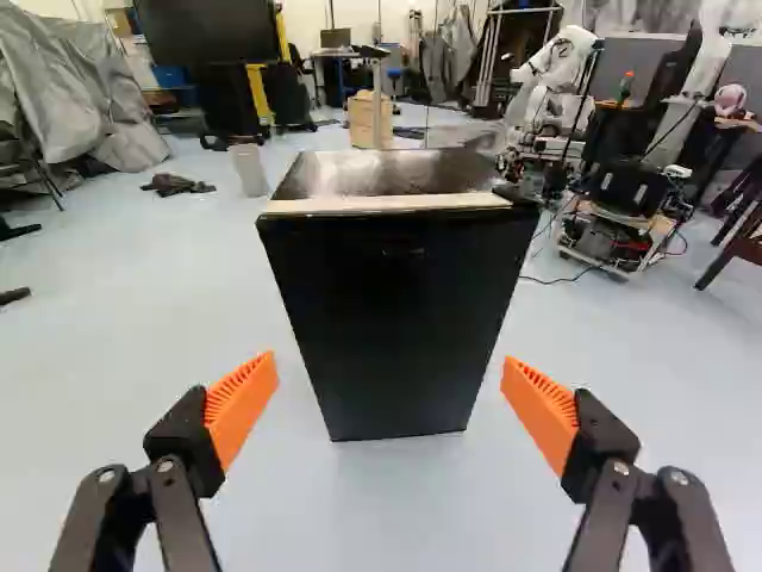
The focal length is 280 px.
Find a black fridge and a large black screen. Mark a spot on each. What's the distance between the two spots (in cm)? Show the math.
Black fridge: pixel (393, 322), depth ≈ 60.4 cm
Large black screen: pixel (204, 30), depth ≈ 292.6 cm
Gap across the image ≈ 356.8 cm
Depth gap = 292.6 - 60.4 = 232.2 cm
Straight-line distance = √(gap across the image² + depth gap²) = √(356.8² + 232.2²) = 425.7 cm
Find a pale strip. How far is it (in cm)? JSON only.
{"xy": [381, 205], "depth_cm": 48.8}
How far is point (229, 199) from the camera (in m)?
2.543
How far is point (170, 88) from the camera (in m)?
4.156
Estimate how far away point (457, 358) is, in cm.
70.4
